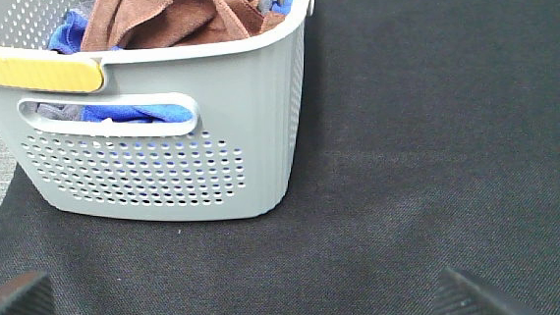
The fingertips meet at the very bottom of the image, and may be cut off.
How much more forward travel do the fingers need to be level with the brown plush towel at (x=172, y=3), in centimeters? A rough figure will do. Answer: 38
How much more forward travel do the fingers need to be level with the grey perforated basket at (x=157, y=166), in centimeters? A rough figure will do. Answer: 24
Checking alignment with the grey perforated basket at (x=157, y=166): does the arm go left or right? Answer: left
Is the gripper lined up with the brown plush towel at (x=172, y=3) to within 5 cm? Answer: no
